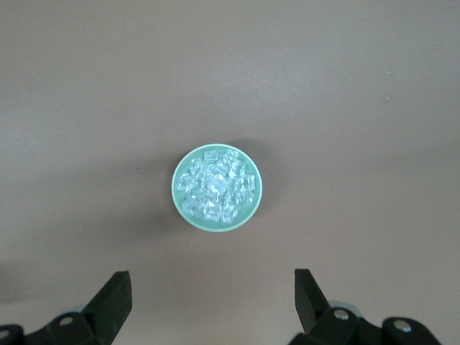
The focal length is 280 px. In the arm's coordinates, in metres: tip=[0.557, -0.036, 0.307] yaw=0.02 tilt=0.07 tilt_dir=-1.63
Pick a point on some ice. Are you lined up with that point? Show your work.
Ice: pixel (216, 188)
Going straight down, the gripper lands at: (223, 180)
Offset right in the image ≈ -0.011 m
Offset up in the image ≈ -0.012 m
Image right, in the arm's axes = (cos(yaw), sin(yaw)) = (cos(0.02), sin(0.02)) = (1.000, 0.020)
Image up, in the arm's axes = (-sin(yaw), cos(yaw)) = (-0.020, 1.000)
Move = offset right × image right + offset up × image up = -0.011 × (1.000, 0.020) + (-0.012) × (-0.020, 1.000) = (-0.011, -0.012) m
New position = tip + move = (0.557, -0.036) + (-0.011, -0.012) = (0.546, -0.048) m
Length of the move = √((-0.011)² + (-0.012)²) = 0.016 m
Lined up (within 0.02 m)? 0.016 < 0.02, so yes
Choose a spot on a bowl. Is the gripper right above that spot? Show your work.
Bowl: pixel (177, 188)
Going straight down, the gripper lands at: (223, 180)
Offset right in the image ≈ -0.069 m
Offset up in the image ≈ -0.011 m
Image right, in the arm's axes = (cos(yaw), sin(yaw)) = (cos(0.02), sin(0.02)) = (1.000, 0.020)
Image up, in the arm's axes = (-sin(yaw), cos(yaw)) = (-0.020, 1.000)
Move = offset right × image right + offset up × image up = -0.069 × (1.000, 0.020) + (-0.011) × (-0.020, 1.000) = (-0.069, -0.012) m
New position = tip + move = (0.557, -0.036) + (-0.069, -0.012) = (0.488, -0.048) m
Length of the move = √((-0.069)² + (-0.012)²) = 0.070 m
Lined up (within 0.02 m)? 0.070 ≥ 0.02, so no
